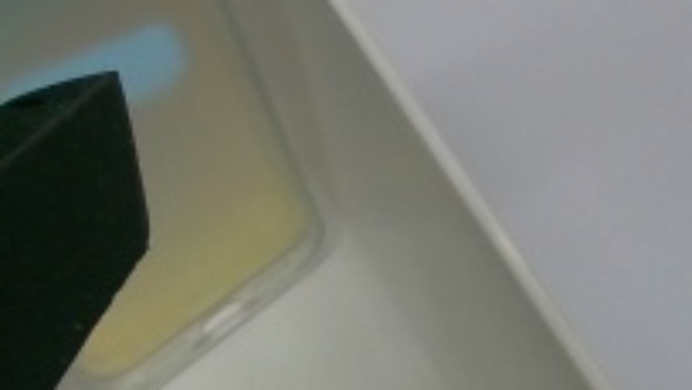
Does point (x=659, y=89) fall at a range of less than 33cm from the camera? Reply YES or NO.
YES

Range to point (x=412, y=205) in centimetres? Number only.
16.1

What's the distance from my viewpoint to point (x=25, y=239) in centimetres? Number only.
7.4

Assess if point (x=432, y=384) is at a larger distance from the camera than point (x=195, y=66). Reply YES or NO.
YES

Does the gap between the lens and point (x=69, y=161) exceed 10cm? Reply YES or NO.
NO

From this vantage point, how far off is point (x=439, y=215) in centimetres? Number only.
14.8

